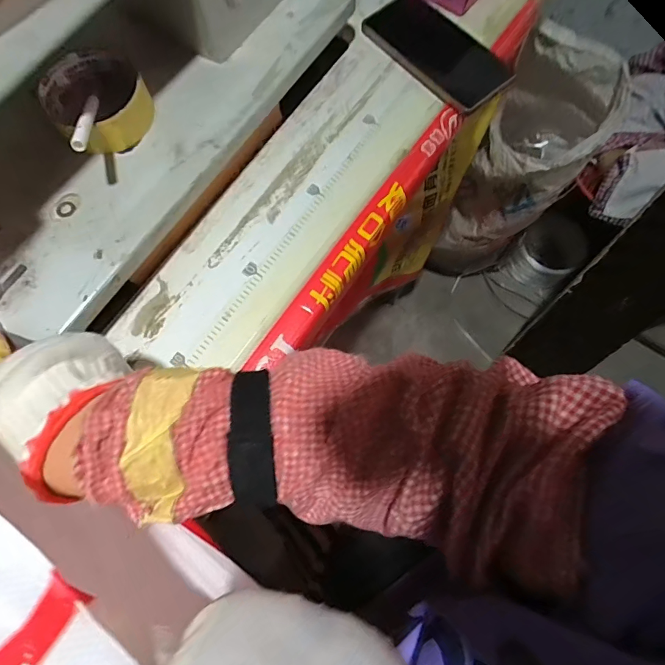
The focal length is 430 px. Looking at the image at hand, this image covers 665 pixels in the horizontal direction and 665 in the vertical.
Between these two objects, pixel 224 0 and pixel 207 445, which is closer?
pixel 207 445

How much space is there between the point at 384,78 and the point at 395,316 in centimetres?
76.3

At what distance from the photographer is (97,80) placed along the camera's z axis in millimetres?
356

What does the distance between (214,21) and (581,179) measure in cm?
71.7

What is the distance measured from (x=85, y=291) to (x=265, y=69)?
246 mm

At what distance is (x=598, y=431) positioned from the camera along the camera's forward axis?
0.17 meters

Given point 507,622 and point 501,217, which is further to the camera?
point 501,217

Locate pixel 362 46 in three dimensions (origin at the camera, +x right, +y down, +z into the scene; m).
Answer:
(0.032, -0.312, 0.464)

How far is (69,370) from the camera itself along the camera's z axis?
0.23m

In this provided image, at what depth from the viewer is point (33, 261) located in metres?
0.33

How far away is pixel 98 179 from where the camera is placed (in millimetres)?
345

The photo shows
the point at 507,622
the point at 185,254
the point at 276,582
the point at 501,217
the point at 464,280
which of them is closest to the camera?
the point at 507,622

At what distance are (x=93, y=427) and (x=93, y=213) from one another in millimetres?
211

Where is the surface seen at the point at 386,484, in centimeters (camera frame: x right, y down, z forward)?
(2.5, 7.0, 19.7)

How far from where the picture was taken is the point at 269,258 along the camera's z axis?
15.26 inches

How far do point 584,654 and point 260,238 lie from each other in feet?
1.15

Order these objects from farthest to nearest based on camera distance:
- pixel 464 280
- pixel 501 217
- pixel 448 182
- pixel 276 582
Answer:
pixel 464 280 > pixel 501 217 > pixel 448 182 > pixel 276 582

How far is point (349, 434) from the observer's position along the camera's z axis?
193mm

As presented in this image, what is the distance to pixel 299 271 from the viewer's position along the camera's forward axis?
38.1 centimetres

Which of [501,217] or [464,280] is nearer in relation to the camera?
[501,217]

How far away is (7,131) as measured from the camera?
0.36m

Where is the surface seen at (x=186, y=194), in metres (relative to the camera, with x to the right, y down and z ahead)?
(-0.120, -0.113, 0.349)

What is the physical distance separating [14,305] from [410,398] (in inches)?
11.82
